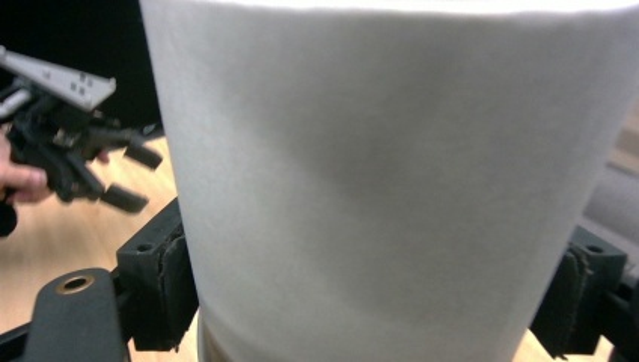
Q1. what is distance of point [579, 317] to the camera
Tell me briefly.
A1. The distance from the camera to point [579, 317] is 6.8 centimeters.

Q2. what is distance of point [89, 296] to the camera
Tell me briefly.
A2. The distance from the camera to point [89, 296] is 6.0 centimeters.

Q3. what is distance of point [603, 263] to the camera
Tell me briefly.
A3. The distance from the camera to point [603, 263] is 6.4 centimeters.

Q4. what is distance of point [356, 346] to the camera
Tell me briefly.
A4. The distance from the camera to point [356, 346] is 5.8 centimeters.

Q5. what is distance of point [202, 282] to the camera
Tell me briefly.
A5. The distance from the camera to point [202, 282] is 6.7 centimeters.

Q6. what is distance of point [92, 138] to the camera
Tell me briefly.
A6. The distance from the camera to point [92, 138] is 34.3 centimeters.

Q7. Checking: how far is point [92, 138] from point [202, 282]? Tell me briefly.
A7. Point [92, 138] and point [202, 282] are 35.6 centimeters apart.

